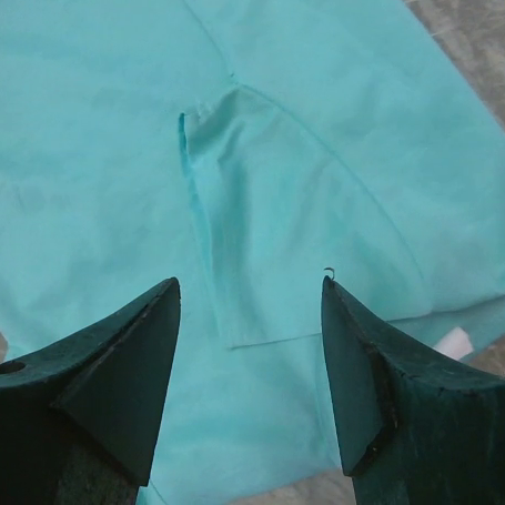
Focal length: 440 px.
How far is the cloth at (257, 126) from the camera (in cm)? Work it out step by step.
Physical span: about 34.8 cm
Edge pixels: (4, 333), (404, 7)
Apparent span = sqrt((404 - 4)^2 + (333 - 7)^2) = 516 px
Distance from the camera = focal length * physical span / apparent span = 440 * 34.8 / 516 = 29.7 cm
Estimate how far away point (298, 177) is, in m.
0.279
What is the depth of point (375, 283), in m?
0.278
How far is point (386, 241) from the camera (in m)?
0.275
